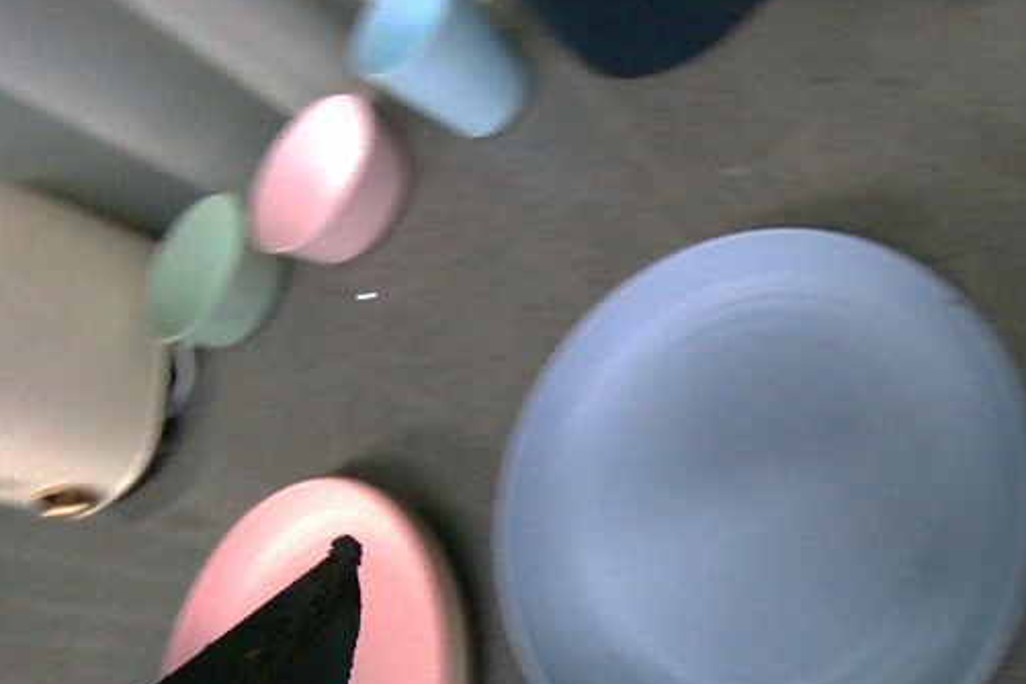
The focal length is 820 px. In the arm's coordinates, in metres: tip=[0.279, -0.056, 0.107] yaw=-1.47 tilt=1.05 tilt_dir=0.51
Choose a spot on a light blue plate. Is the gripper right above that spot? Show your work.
Light blue plate: pixel (766, 508)
Spot straight below the gripper: (1005, 673)
Error right in the picture ~ -0.083 m
Error up in the picture ~ 0.067 m
Picture right, in the arm's axes = (cos(yaw), sin(yaw)) = (cos(-1.47), sin(-1.47)) = (0.101, -0.995)
Picture up, in the arm's axes = (-sin(yaw), cos(yaw)) = (0.995, 0.101)
Move = error right * picture right + error up * picture up = -0.083 * (0.101, -0.995) + 0.067 * (0.995, 0.101) = (0.058, 0.089) m
Goal = tip + move = (0.279, -0.056) + (0.058, 0.089) = (0.337, 0.033) m
Distance to move = sqrt(0.058**2 + 0.089**2) = 0.106 m
Lined up (within 0.02 m)? 0.106 >= 0.02, so no
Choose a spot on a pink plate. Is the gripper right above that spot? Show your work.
Pink plate: pixel (386, 650)
Spot straight below the gripper: (1005, 673)
Error right in the picture ~ -0.288 m
Error up in the picture ~ 0.019 m
Picture right, in the arm's axes = (cos(yaw), sin(yaw)) = (cos(-1.47), sin(-1.47)) = (0.101, -0.995)
Picture up, in the arm's axes = (-sin(yaw), cos(yaw)) = (0.995, 0.101)
Move = error right * picture right + error up * picture up = -0.288 * (0.101, -0.995) + 0.019 * (0.995, 0.101) = (-0.010, 0.288) m
Goal = tip + move = (0.279, -0.056) + (-0.010, 0.288) = (0.269, 0.232) m
Distance to move = sqrt((-0.010)**2 + 0.288**2) = 0.288 m
Lined up (within 0.02 m)? 0.288 >= 0.02, so no
